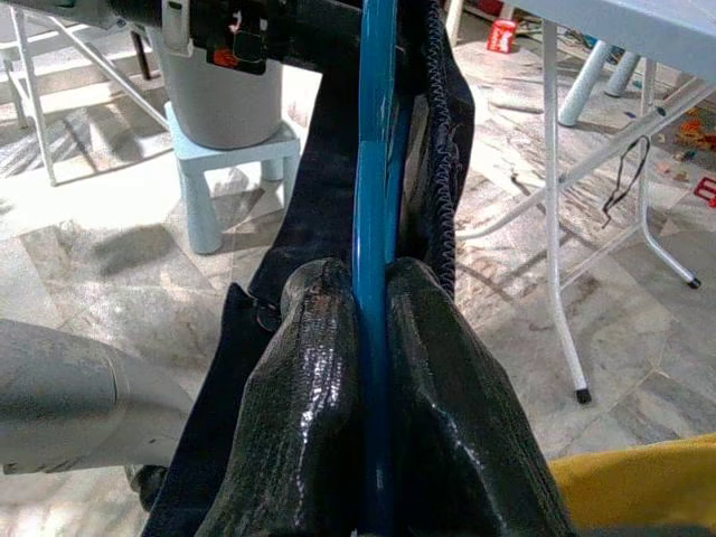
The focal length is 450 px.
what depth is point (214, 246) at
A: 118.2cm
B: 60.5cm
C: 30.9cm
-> A
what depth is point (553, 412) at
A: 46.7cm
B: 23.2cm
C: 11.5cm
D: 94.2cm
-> D
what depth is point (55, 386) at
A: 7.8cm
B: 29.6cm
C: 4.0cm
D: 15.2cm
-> B
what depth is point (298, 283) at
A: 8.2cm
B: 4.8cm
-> A
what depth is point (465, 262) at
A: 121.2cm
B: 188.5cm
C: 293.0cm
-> A
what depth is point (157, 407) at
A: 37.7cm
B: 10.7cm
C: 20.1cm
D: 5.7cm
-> A
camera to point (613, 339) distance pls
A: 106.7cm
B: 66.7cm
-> A
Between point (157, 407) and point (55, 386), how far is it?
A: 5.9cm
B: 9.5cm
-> B
